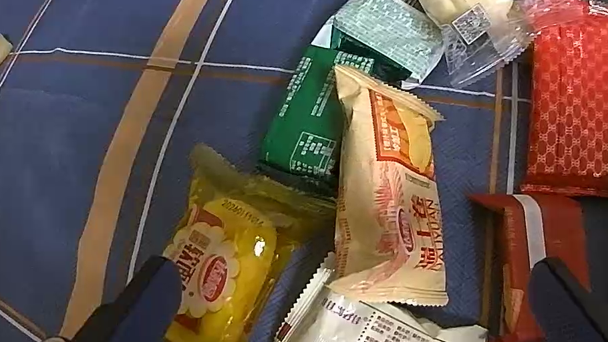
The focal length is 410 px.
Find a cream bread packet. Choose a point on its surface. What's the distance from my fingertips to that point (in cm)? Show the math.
Where the fingertips would meet: at (351, 248), depth: about 13.1 cm
Cream bread packet: at (391, 206), depth: about 16.8 cm
Ahead = object depth - fingertip depth = 16.8 - 13.1 = 3.7 cm
Right of the fingertips: about 1.6 cm
Down from the fingertips: about -0.8 cm
Straight-line distance = sqrt(ahead^2 + right^2 + down^2) = sqrt(3.7^2 + 1.6^2 + (-0.8)^2) = 4.1 cm
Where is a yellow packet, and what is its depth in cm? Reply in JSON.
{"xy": [221, 279], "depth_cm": 17.2}
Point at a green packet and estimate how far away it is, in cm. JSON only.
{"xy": [305, 119], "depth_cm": 20.9}
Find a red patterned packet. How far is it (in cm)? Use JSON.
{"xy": [575, 99], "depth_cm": 20.1}
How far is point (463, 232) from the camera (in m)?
0.200
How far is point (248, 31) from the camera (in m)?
0.271
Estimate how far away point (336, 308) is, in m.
0.172
